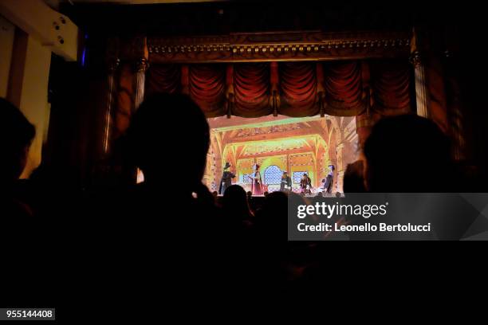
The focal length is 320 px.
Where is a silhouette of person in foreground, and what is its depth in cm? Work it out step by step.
Location: (162, 205)
Edges: (149, 295), (176, 95)
Size in pixels = √((176 - 149)² + (295 - 95)²) = 202 px
Actual size ≈ 51.5 cm
Depth = focal length × actual size / size in pixels = 320 × 51.5 / 202 = 81.6 cm
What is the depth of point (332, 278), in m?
0.90
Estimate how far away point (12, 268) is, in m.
0.87
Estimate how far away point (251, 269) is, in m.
0.84
